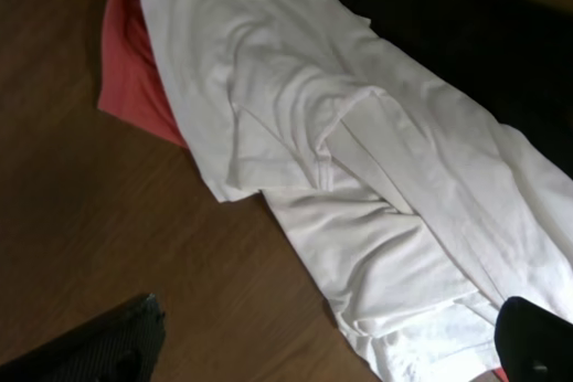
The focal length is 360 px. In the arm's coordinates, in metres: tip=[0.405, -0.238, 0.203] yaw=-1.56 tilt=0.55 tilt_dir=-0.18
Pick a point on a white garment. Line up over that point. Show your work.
White garment: pixel (438, 223)
Spot straight below the gripper: (301, 251)
Error right in the image ≈ 0.105 m
Error up in the image ≈ 0.024 m
Image right, in the arm's axes = (cos(yaw), sin(yaw)) = (cos(-1.56), sin(-1.56)) = (0.011, -1.000)
Image up, in the arm's axes = (-sin(yaw), cos(yaw)) = (1.000, 0.011)
Move = error right × image right + error up × image up = 0.105 × (0.011, -1.000) + 0.024 × (1.000, 0.011) = (0.025, -0.105) m
Goal = tip + move = (0.405, -0.238) + (0.025, -0.105) = (0.430, -0.343) m
Length of the move = √(0.025² + (-0.105)²) = 0.108 m
Already lined up (within 0.02 m)? 0.108 ≥ 0.02, so no
